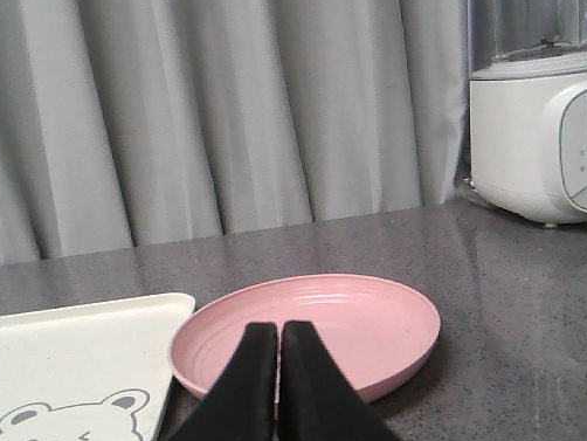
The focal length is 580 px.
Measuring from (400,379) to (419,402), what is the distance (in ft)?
0.068

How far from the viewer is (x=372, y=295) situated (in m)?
0.488

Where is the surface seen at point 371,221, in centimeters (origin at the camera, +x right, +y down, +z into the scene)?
(10.5, 0.2, 78.3)

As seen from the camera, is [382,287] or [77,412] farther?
[382,287]

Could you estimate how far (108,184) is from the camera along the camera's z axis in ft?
2.584

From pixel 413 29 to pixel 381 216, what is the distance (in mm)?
252

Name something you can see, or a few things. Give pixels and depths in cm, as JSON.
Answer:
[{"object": "pink plate", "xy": [368, 329], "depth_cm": 45.2}]

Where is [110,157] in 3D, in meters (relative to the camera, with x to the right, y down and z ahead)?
(-0.247, -0.085, 0.778)

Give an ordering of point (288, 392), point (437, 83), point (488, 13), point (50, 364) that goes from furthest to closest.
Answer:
point (437, 83)
point (488, 13)
point (50, 364)
point (288, 392)

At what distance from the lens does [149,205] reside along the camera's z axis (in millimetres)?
818

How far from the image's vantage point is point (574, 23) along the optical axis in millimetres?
660

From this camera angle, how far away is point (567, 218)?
0.628 m

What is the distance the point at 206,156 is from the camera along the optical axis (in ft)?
2.613

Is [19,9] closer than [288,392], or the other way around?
[288,392]

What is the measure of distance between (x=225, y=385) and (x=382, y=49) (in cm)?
72.7

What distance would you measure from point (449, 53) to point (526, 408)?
54.5cm

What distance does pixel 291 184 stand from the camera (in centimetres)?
80.3

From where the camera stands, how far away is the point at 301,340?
0.105 m
